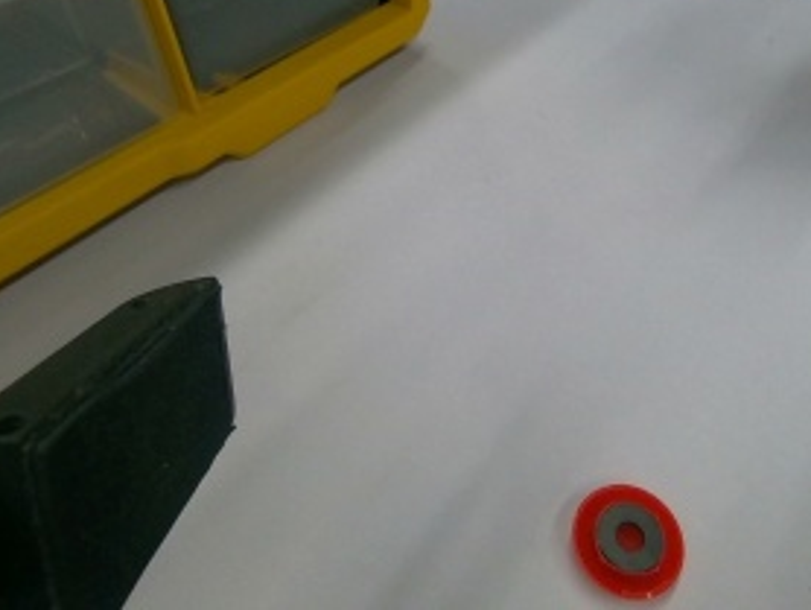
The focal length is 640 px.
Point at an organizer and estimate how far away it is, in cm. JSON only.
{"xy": [97, 48], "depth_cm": 21.3}
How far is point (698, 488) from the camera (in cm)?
18.1
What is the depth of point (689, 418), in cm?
19.6
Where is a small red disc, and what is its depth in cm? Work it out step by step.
Location: (625, 529)
Opposite edges: (592, 578), (665, 506)
Apparent span = sqrt((665 - 592)^2 + (578 - 506)^2) = 103 px
True span ≈ 2.8 cm
Depth = focal length * true span / apparent span = 640 * 2.8 / 103 = 17.4 cm
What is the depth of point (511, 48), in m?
0.339
